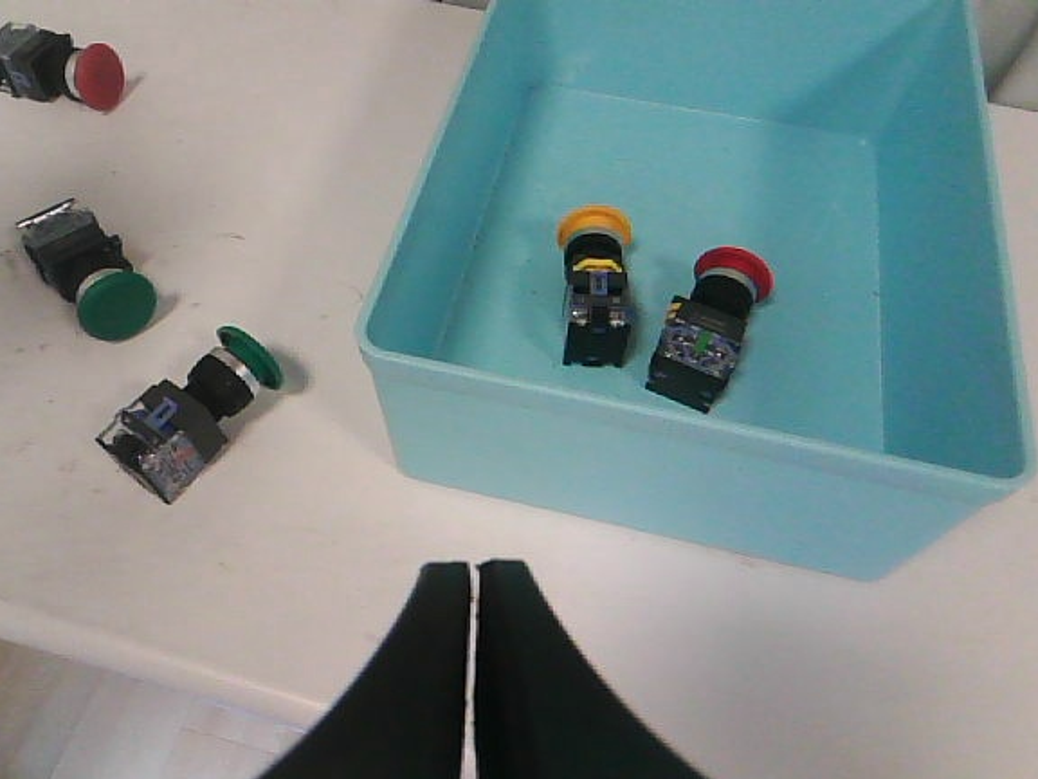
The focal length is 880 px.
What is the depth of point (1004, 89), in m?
0.55
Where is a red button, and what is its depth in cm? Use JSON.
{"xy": [710, 325], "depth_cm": 40.9}
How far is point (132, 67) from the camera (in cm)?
55.2
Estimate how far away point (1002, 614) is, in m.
0.37
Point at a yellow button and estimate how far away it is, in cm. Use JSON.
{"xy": [593, 291], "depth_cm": 41.5}
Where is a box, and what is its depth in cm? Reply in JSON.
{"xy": [656, 489], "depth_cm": 34.9}
